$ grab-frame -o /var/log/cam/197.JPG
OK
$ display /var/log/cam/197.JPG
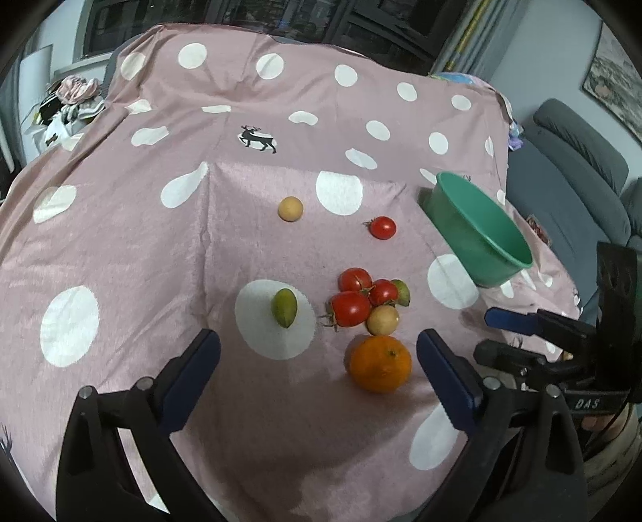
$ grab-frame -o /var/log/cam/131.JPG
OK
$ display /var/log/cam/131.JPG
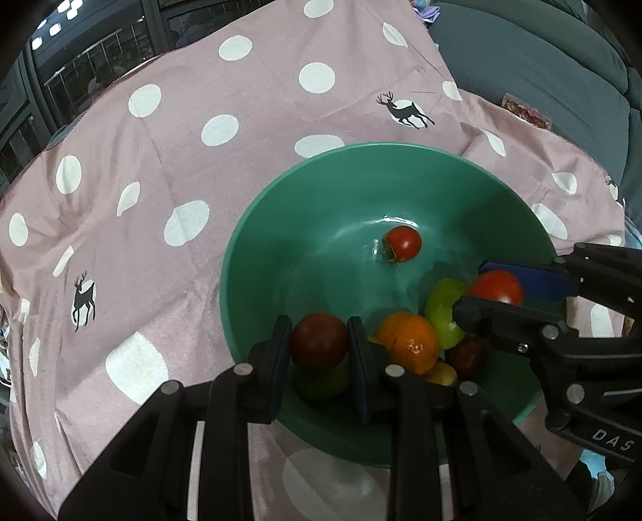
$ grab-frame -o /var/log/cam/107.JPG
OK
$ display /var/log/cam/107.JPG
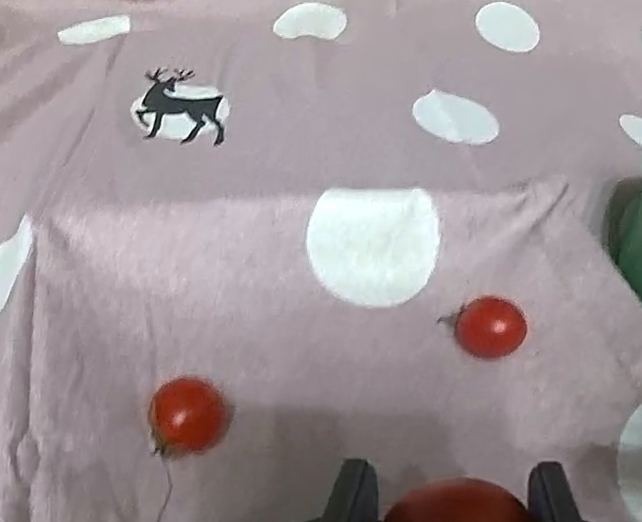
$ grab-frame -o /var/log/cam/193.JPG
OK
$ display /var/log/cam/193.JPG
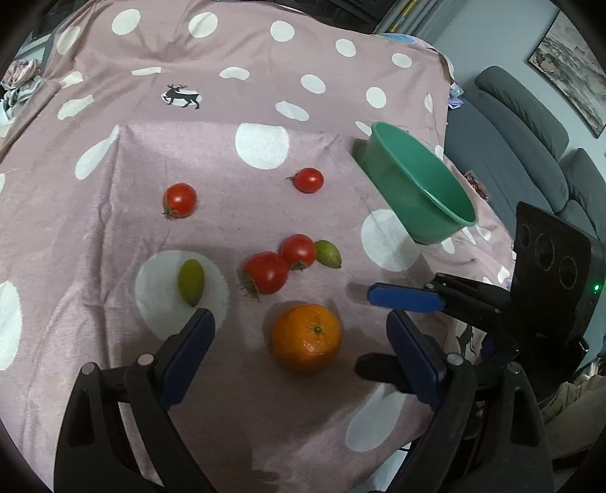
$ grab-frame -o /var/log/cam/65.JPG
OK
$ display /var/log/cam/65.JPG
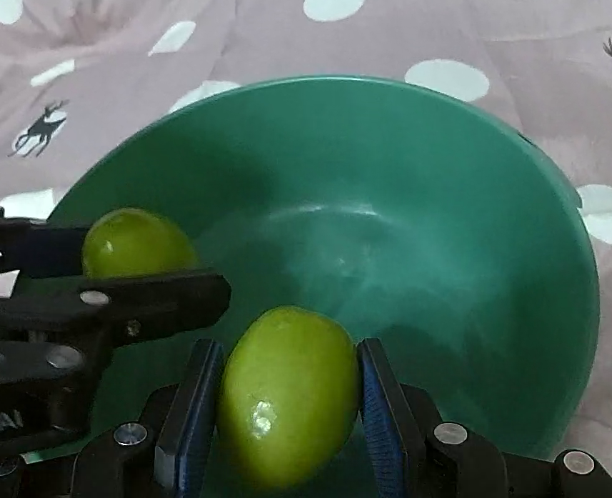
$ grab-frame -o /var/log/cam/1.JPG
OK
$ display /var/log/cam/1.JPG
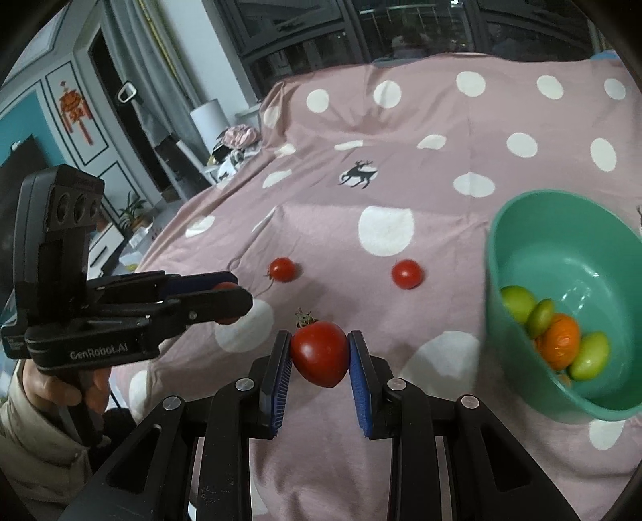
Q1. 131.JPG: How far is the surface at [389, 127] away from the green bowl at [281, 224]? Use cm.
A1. 30 cm.

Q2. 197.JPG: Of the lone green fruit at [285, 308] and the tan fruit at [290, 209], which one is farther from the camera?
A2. The tan fruit.

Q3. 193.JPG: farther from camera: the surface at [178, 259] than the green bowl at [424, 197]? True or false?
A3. False.

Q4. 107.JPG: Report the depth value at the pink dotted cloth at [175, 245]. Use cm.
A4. 26 cm.

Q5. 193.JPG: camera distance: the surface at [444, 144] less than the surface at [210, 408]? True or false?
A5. False.

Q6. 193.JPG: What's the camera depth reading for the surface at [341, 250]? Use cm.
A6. 22 cm.

